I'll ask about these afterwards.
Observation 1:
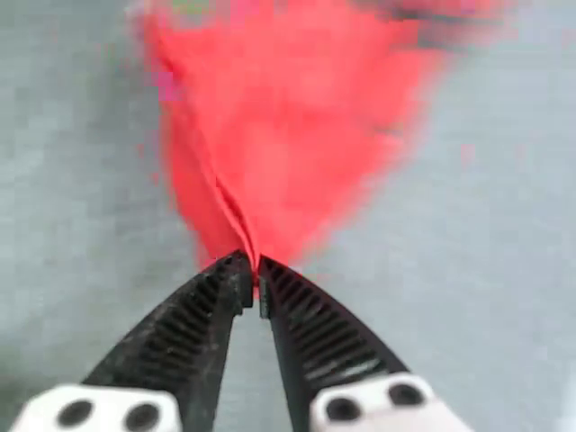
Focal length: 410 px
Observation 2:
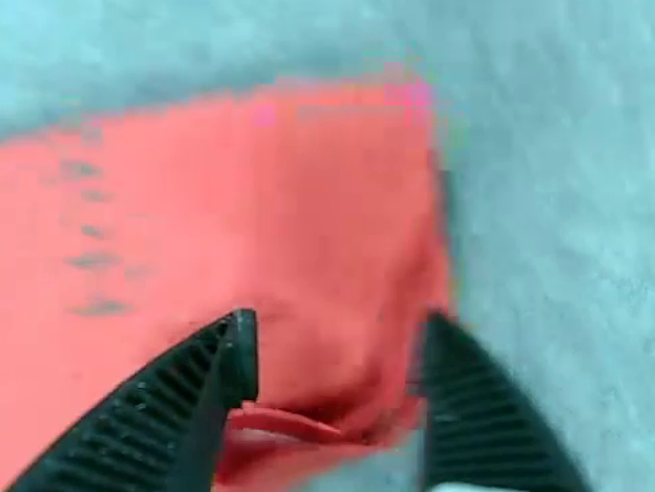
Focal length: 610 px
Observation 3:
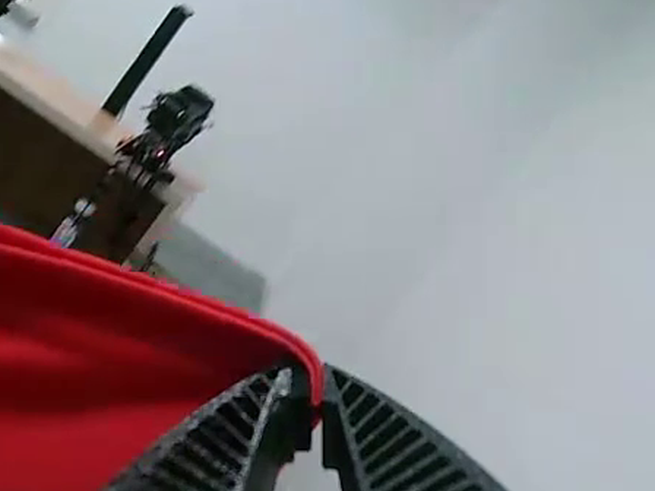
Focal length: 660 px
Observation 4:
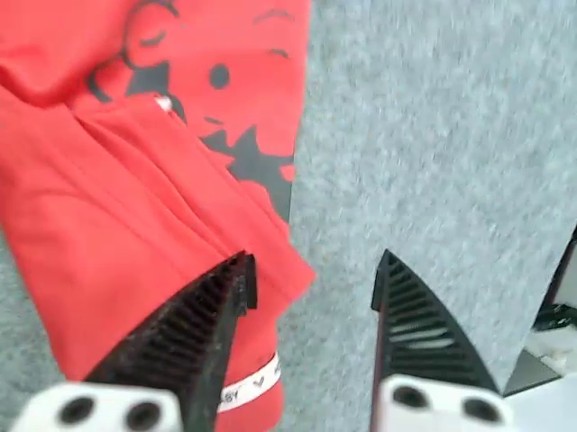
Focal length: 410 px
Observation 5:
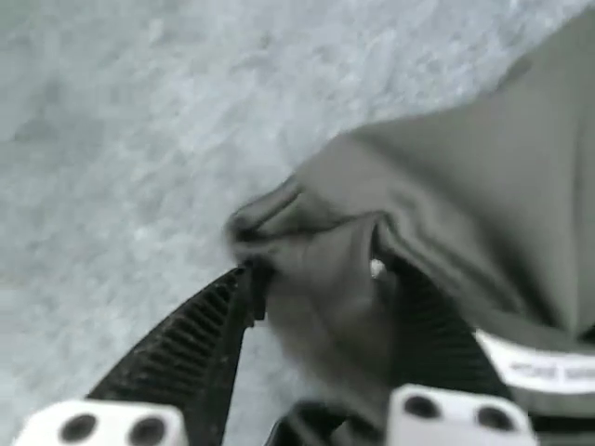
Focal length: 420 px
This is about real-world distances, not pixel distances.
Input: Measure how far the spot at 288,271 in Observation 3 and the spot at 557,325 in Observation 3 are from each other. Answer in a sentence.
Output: Going straight from the spot at 288,271 in Observation 3 to the spot at 557,325 in Observation 3 covers 86.0 centimeters.
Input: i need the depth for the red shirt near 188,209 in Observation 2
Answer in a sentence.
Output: In camera coordinates, the red shirt near 188,209 in Observation 2 has a depth of 20.2 centimeters.
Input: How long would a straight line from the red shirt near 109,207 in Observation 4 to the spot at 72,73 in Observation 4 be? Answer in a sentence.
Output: The spot at 72,73 in Observation 4 lies at a distance from the red shirt near 109,207 in Observation 4 of about 5.2 centimeters.
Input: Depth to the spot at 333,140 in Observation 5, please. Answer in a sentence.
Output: The spot at 333,140 in Observation 5 lies at roughly 12.2 centimeters from the camera.
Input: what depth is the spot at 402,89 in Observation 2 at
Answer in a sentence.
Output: The spot at 402,89 in Observation 2 lies at roughly 20.8 centimeters from the camera.
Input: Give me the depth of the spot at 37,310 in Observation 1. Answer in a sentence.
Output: The spot at 37,310 in Observation 1 sits 20.5 centimeters from the camera.
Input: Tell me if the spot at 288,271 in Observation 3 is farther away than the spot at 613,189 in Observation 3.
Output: yes
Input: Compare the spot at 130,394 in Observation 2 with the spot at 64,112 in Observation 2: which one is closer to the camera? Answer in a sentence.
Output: Comparing the spot at 130,394 in Observation 2 with the spot at 64,112 in Observation 2, the nearer to the camera is the spot at 130,394 in Observation 2.
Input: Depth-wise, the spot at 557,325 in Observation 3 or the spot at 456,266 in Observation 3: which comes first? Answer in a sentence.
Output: Between the spot at 557,325 in Observation 3 and the spot at 456,266 in Observation 3, the one that comes first in depth is the spot at 557,325 in Observation 3.
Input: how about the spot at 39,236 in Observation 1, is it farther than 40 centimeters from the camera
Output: no
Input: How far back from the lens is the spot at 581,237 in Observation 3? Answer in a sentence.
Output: From where the picture was taken, the spot at 581,237 in Observation 3 is about 77.3 centimeters away.
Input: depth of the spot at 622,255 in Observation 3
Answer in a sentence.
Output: The distance between the camera and the spot at 622,255 in Observation 3 comes out to 70.1 centimeters.
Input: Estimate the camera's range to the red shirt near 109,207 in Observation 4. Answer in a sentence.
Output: The photo places the red shirt near 109,207 in Observation 4 at a depth of 16.7 centimeters.
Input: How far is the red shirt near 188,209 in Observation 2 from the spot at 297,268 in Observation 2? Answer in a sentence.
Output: The Euclidean distance from the red shirt near 188,209 in Observation 2 to the spot at 297,268 in Observation 2 measures 4.2 centimeters.
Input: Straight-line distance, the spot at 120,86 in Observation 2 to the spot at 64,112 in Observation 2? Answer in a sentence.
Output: The straight-line distance between the spot at 120,86 in Observation 2 and the spot at 64,112 in Observation 2 is 2.0 centimeters.
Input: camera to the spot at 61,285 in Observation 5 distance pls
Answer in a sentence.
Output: From the lens, the spot at 61,285 in Observation 5 is about 15.7 centimeters away.
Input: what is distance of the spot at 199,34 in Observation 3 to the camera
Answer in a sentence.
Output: The estimated depth of the spot at 199,34 in Observation 3 from the camera is 154.0 centimeters.
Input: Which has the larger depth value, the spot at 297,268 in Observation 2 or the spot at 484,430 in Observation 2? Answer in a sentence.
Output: Out of the spot at 297,268 in Observation 2 and the spot at 484,430 in Observation 2, the one further from the camera is the spot at 297,268 in Observation 2.
